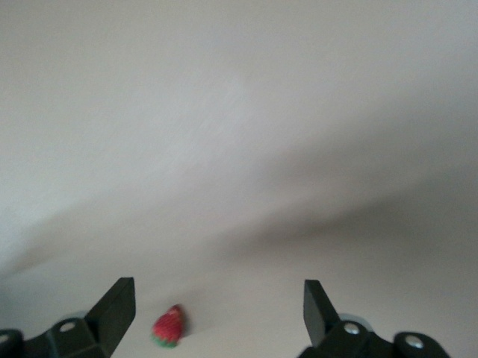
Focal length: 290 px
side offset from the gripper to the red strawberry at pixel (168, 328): left by 61 millimetres
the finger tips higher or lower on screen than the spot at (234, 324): higher
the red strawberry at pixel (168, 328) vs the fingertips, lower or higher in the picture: lower
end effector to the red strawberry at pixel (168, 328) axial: 114 millimetres
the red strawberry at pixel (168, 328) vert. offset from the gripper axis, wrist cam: down by 103 millimetres
